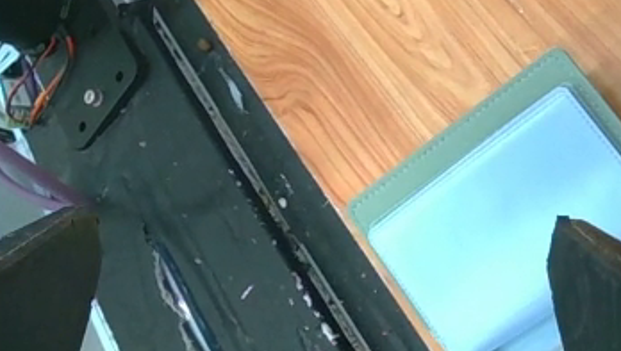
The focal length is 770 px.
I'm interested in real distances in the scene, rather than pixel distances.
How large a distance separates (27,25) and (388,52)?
233 mm

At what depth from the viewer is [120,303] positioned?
421 millimetres

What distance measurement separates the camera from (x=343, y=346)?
1.113 ft

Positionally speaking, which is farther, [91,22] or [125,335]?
[91,22]

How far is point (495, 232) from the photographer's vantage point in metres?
0.272

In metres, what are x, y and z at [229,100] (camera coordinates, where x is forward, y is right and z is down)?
(0.400, -0.041, -0.039)

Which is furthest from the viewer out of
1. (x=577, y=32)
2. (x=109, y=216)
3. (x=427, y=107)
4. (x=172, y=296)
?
(x=109, y=216)

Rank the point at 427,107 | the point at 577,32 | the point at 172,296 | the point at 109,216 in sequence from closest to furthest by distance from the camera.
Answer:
the point at 577,32 < the point at 427,107 < the point at 172,296 < the point at 109,216

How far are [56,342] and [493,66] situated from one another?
0.217 metres

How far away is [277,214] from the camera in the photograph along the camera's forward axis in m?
0.373

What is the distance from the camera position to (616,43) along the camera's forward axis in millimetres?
271

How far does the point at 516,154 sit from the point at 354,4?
0.120 meters

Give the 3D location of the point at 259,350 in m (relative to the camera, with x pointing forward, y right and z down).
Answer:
(0.364, -0.023, 0.081)

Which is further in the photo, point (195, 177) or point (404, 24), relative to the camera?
point (195, 177)

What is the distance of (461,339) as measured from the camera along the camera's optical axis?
0.283 m

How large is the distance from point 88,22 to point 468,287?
0.290 m

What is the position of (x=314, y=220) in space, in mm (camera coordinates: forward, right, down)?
(357, 3, 20)

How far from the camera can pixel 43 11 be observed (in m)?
0.452

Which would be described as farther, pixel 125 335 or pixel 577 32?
pixel 125 335

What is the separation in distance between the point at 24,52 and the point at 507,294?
34.9 centimetres

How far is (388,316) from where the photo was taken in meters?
0.330

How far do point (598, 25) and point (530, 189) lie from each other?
0.225 ft

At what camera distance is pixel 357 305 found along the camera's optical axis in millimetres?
341
